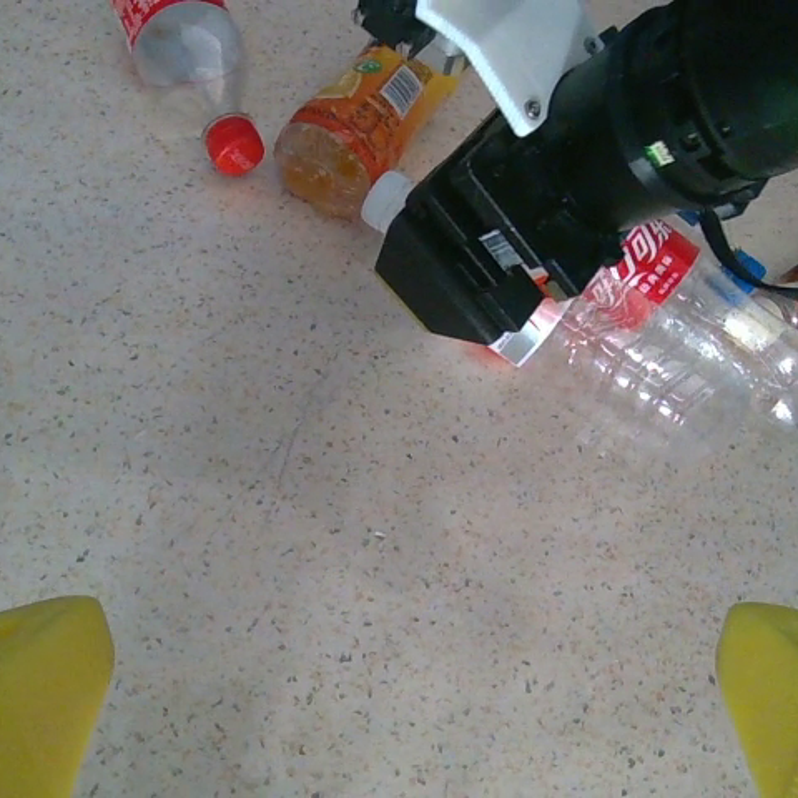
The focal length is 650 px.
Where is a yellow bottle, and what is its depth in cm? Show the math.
Location: (353, 132)
Endpoints: (328, 87), (404, 146)
Size in the image = sqrt((404 - 328)^2 + (146 - 87)^2) = 96 px
True size: about 5.1 cm
Distance from the camera = focal length * true size / size in the image = 650 * 5.1 / 96 = 34.5 cm
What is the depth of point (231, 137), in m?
0.352
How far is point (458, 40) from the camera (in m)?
0.199
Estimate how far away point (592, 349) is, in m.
0.393
